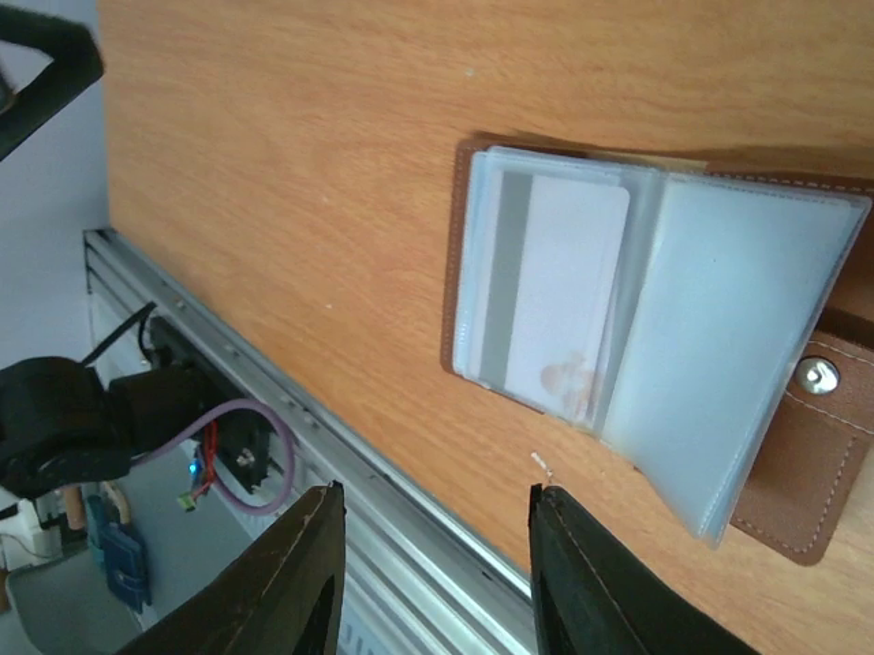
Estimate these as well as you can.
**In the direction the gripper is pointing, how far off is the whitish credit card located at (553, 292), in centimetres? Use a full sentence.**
Measured along the approach axis, the fingertips are short of the whitish credit card located at (553, 292) by 10.9 cm.

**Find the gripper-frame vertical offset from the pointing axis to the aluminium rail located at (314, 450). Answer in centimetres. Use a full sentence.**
The TCP, moving up or down in the gripper's own frame to center on the aluminium rail located at (314, 450), needs to go 15.7 cm down.

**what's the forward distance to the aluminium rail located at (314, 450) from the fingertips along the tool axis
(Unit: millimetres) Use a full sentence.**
The approach depth from the fingertips to the aluminium rail located at (314, 450) is about 210 mm.

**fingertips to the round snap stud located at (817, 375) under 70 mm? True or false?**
False.

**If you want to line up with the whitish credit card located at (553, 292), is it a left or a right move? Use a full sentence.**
Compared with the jaws, the whitish credit card located at (553, 292) is off to the right.

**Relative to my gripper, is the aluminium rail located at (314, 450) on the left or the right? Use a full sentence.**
For alignment with the aluminium rail located at (314, 450), the direction of travel is left.

